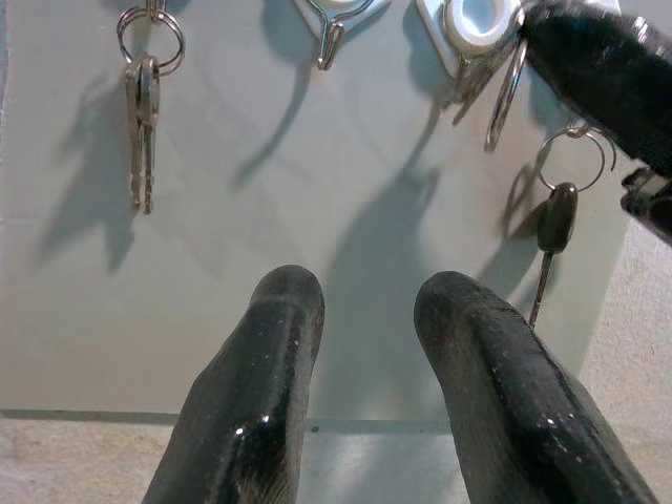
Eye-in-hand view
Query: How much distance separates the camera from point (x=275, y=352)?
(a) 11.4 cm
(b) 6.5 cm
Result: (b) 6.5 cm
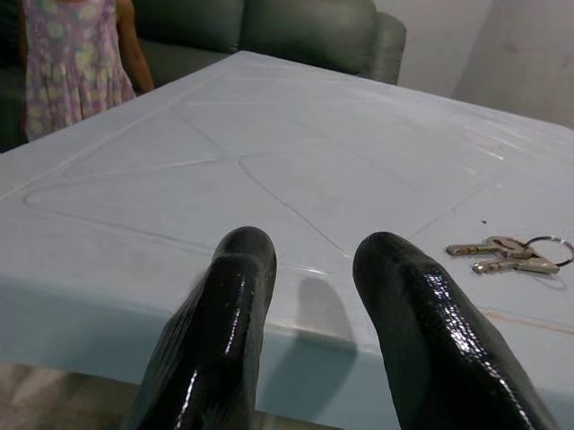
Query: How much distance separates the camera from point (x=261, y=113)?
(a) 157.2 cm
(b) 16.2 cm
(c) 73.7 cm
(d) 34.6 cm
Result: (d) 34.6 cm
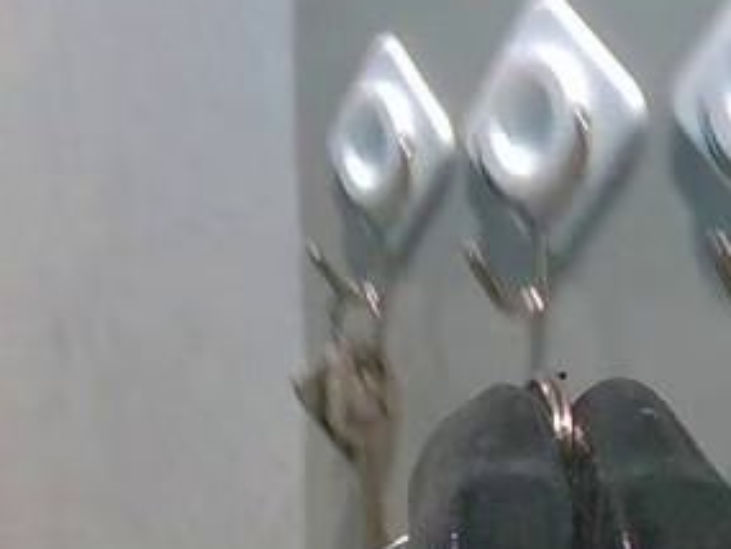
Query: How much distance separates the camera from point (x=285, y=19)?
(a) 31.3 cm
(b) 61.1 cm
Result: (a) 31.3 cm
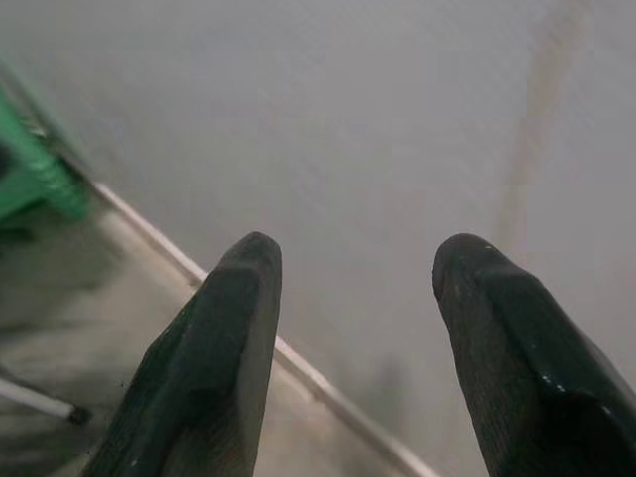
Query: How much distance separates the camera from point (x=39, y=380)?
(a) 42.1 cm
(b) 88.6 cm
Result: (b) 88.6 cm
